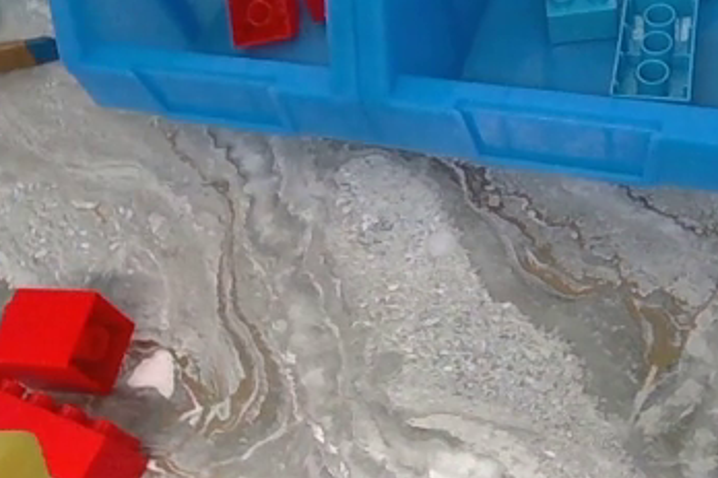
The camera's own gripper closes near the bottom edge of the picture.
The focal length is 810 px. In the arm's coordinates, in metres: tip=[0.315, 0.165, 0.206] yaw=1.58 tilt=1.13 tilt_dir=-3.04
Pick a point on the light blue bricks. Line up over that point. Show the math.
Light blue bricks: at (657, 42)
Spot straight below the gripper: below the picture
Offset right in the picture ≈ 0.064 m
Offset up in the picture ≈ 0.223 m
Picture right, in the arm's axes = (cos(yaw), sin(yaw)) = (cos(1.58), sin(1.58)) = (-0.009, 1.000)
Picture up, in the arm's axes = (-sin(yaw), cos(yaw)) = (-1.000, -0.009)
Move = offset right × picture right + offset up × picture up = 0.064 × (-0.009, 1.000) + 0.223 × (-1.000, -0.009) = (-0.224, 0.062) m
Goal = tip + move = (0.315, 0.165) + (-0.224, 0.062) = (0.091, 0.227) m
Length of the move = √((-0.224)² + 0.062²) = 0.232 m
Lined up already (within 0.02 m)? 0.232 ≥ 0.02, so no
